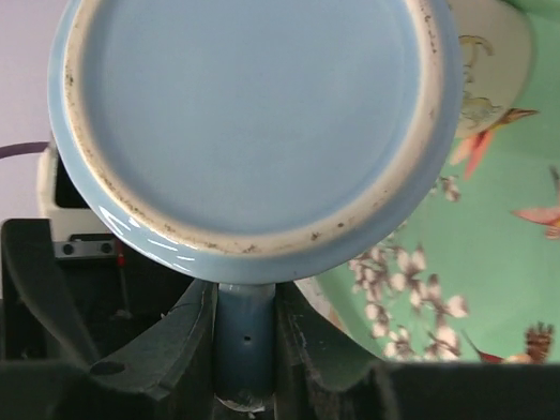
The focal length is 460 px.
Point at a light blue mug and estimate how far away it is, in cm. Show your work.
Position in the image: (255, 78)
Edges: (75, 185), (432, 185)
Size in the image = 432 − 75 = 357 px
Actual size ≈ 8.2 cm
Depth = focal length × actual size ÷ size in the image = 460 × 8.2 ÷ 357 = 10.6 cm
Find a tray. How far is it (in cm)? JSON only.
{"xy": [535, 267], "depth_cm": 29.5}
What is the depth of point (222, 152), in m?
0.106
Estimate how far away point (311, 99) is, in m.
0.108
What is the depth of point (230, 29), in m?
0.110
